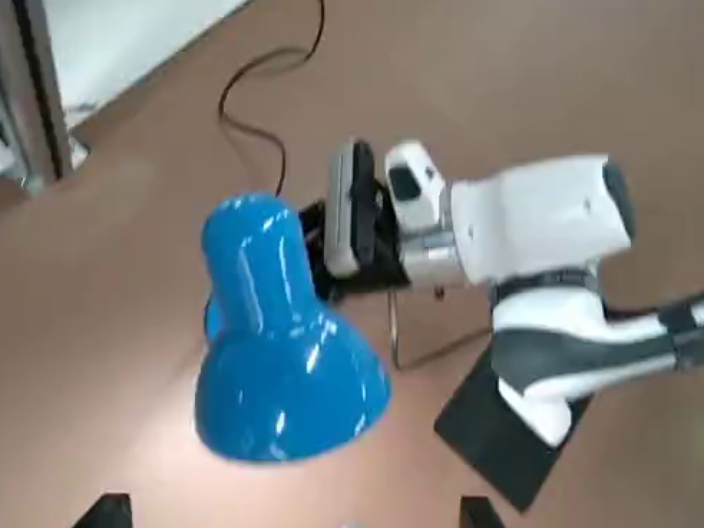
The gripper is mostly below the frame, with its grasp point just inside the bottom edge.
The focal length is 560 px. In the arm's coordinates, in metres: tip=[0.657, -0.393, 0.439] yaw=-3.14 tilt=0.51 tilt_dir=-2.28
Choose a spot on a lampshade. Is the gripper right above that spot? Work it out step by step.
Lampshade: at (283, 357)
Where the gripper would land: (180, 475)
Offset right in the image ≈ 0.018 m
Offset up in the image ≈ 0.061 m
Image right, in the arm's axes = (cos(yaw), sin(yaw)) = (cos(-3.14), sin(-3.14)) = (-1.000, -0.002)
Image up, in the arm's axes = (-sin(yaw), cos(yaw)) = (0.002, -1.000)
Move = offset right · image right + offset up · image up = 0.018 · (-1.000, -0.002) + 0.061 · (0.002, -1.000) = (-0.018, -0.061) m
New position = tip + move = (0.657, -0.393) + (-0.018, -0.061) = (0.639, -0.454) m
Length of the move = √((-0.018)² + (-0.061)²) = 0.064 m
Lined up (within 0.02 m)? 0.064 ≥ 0.02, so no
